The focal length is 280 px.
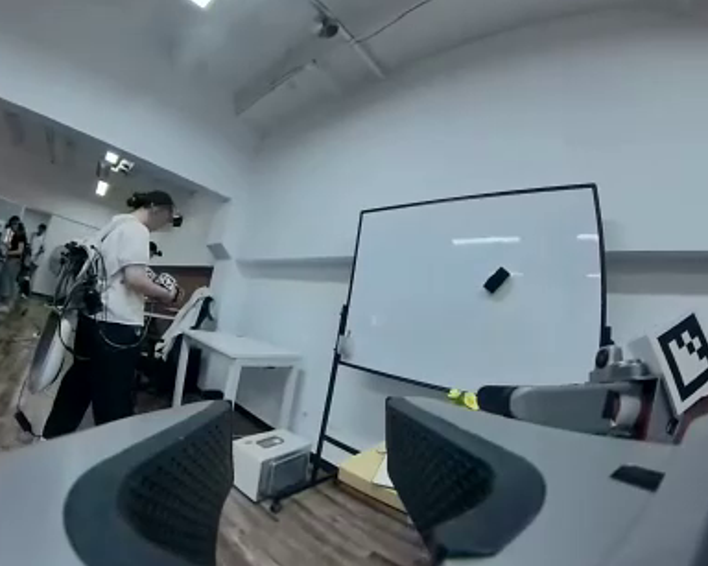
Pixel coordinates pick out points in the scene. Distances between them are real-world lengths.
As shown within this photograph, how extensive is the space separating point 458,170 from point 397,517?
2.044 m

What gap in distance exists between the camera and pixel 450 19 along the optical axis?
4.890ft

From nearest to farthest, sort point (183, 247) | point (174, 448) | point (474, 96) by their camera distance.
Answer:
1. point (174, 448)
2. point (474, 96)
3. point (183, 247)

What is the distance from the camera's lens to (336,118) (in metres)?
2.319

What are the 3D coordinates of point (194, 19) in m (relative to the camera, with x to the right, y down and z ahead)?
(-1.375, -2.374, 1.625)

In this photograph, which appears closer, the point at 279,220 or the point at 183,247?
the point at 279,220

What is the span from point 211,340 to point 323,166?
5.528 feet

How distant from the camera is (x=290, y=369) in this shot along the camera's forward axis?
1.955 m

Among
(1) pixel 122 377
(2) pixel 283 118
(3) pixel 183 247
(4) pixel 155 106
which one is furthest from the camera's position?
(3) pixel 183 247

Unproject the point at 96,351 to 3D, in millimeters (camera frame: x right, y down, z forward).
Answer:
(-1140, 333, 938)

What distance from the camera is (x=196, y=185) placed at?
2.555 metres

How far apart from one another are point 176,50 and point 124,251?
2488mm

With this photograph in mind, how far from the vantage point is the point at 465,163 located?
152.8cm

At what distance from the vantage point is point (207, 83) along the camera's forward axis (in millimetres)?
2417

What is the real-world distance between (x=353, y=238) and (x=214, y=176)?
1.864 meters

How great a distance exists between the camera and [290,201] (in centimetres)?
243.5

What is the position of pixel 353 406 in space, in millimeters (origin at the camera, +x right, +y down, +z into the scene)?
(4, 811, 1759)

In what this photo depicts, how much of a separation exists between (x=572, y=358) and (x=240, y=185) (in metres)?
3.238

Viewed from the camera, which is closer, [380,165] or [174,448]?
[174,448]

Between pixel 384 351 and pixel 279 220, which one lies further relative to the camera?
pixel 279 220

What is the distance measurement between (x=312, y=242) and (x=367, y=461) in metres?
1.730

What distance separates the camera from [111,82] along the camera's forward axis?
1.628m

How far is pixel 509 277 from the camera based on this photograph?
113.0 centimetres
